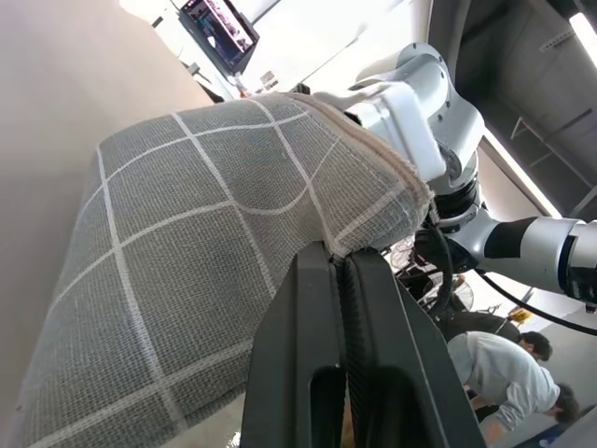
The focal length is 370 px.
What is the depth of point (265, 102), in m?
0.148
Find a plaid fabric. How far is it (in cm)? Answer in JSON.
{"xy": [203, 200], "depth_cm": 11.9}
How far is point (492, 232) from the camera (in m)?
0.347
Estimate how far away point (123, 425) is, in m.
0.081
